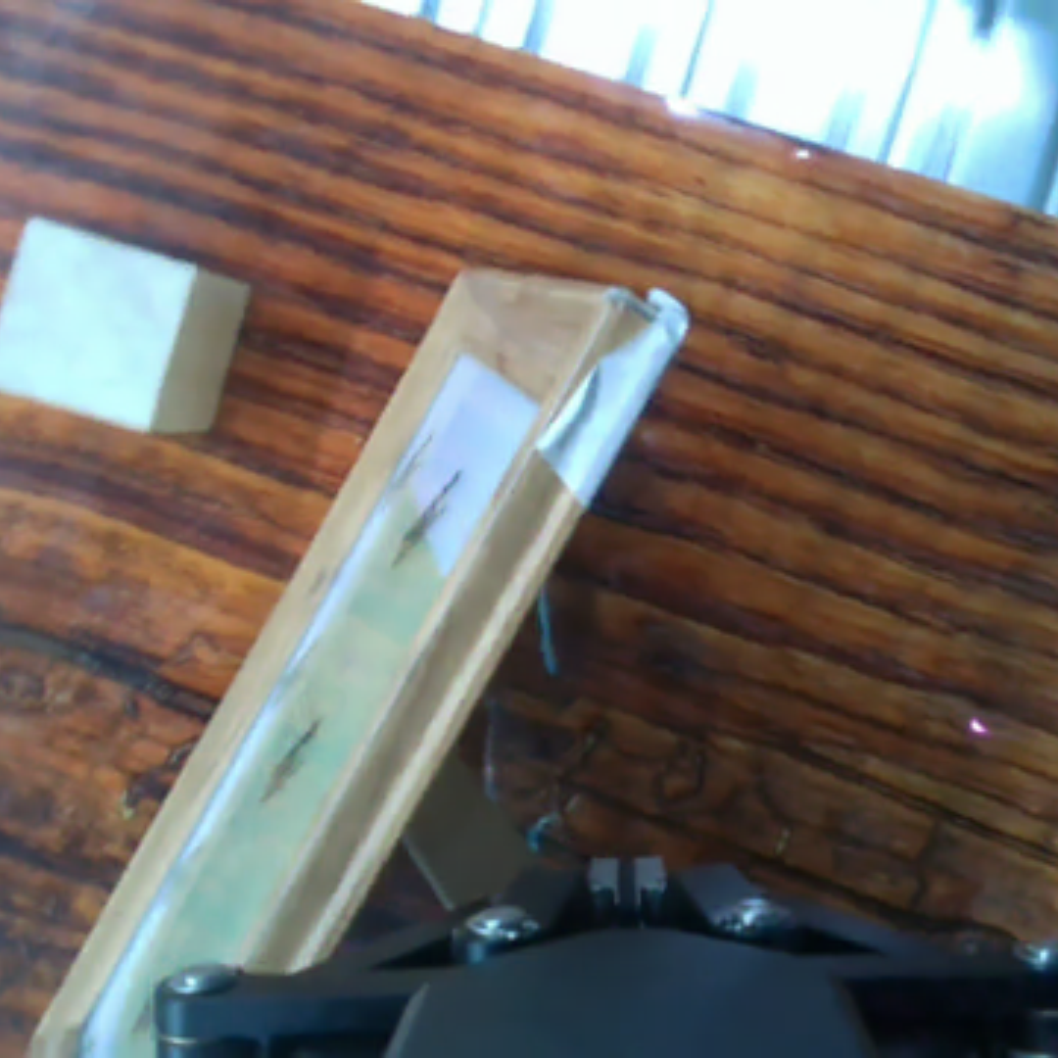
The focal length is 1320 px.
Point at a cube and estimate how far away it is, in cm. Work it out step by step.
Location: (119, 318)
Edges: (5, 300), (228, 365)
Apparent span = √((228 - 5)² + (365 - 300)²) = 232 px
Physical span ≈ 7.7 cm
Distance = focal length × physical span / apparent span = 1320 × 7.7 / 232 = 43.8 cm
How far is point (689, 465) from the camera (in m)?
0.508
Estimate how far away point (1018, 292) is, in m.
0.505
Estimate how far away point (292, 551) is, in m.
0.508
